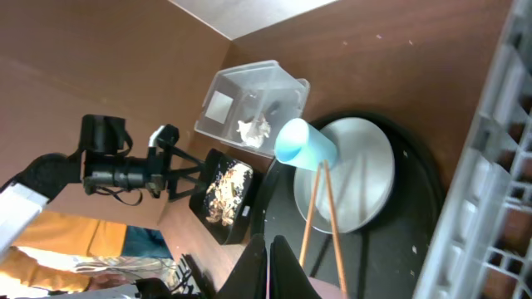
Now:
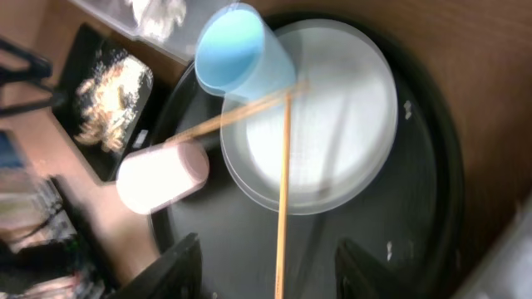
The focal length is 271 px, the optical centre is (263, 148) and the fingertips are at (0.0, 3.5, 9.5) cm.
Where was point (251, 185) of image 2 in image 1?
[316, 224]
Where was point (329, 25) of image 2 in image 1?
[350, 120]
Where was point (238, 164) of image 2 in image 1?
[307, 211]
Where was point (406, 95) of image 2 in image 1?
[405, 150]
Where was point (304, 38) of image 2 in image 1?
[338, 131]
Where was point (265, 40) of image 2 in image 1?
[309, 133]
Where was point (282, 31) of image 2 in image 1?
[323, 129]
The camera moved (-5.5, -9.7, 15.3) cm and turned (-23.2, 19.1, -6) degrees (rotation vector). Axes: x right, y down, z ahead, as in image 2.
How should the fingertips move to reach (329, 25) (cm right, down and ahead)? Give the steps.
In image 1: (350, 120)
Lens distortion: small
Without the rotation = (350, 120) rotated by (23.2, -19.1, 6) degrees = (269, 7)
Disparity in x = 269 − 329 = -60 px
Pixels from centre = 269 − 263 = 6 px
Depth = (focal length × move right − pixels from centre × move ahead) ÷ disparity = (271 × (-5.5) − 6 × 15.3) ÷ (-60) = (-1490.5 − 91.8) ÷ (-60) = -1582.3 ÷ (-60) = 26.4 cm
Right of the camera ≈ 6.4 cm
Down from the camera ≈ -12.1 cm
From the fingertips = (right, down, depth) − fingertips = (6.4, -12.1, 26.4) − (0.0, 3.5, 9.5) = (6.4, -15.6, 16.9) cm
If I closed now, would that point be between the fingertips? no
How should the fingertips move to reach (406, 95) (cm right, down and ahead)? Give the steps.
In image 1: (405, 150)
Lens distortion: small
Without the rotation = (405, 150) rotated by (23.2, -19.1, 6) degrees = (313, 50)
Disparity in x = 313 − 406 = -93 px
Pixels from centre = 313 − 263 = 50 px
Depth = (focal length × move right − pixels from centre × move ahead) ÷ disparity = (271 × (-5.5) − 50 × 15.3) ÷ (-93) = (-1490.5 − 765) ÷ (-93) = -2255.5 ÷ (-93) = 24.3 cm
Right of the camera ≈ 13.0 cm
Down from the camera ≈ -4.8 cm
From the fingertips = (right, down, depth) − fingertips = (13.0, -4.8, 24.3) − (0.0, 3.5, 9.5) = (13.0, -8.3, 14.8) cm
If I closed now, would that point be between the fingertips? no
